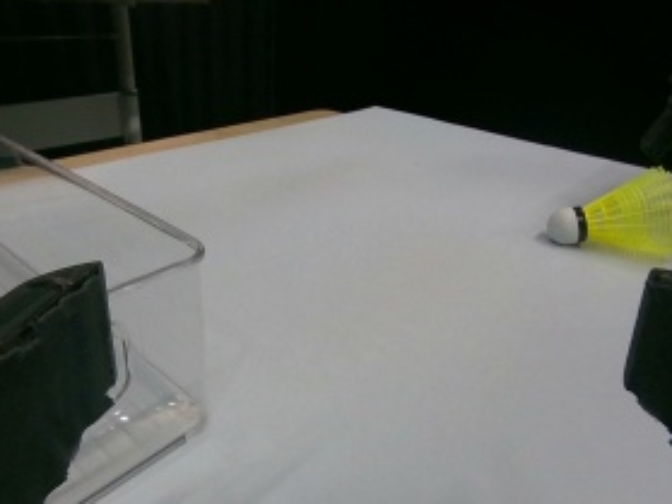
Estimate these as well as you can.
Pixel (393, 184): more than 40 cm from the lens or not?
yes
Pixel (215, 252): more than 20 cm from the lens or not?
yes
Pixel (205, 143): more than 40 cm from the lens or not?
yes
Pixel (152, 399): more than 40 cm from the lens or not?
no
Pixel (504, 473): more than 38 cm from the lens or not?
no
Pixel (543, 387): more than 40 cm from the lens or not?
no
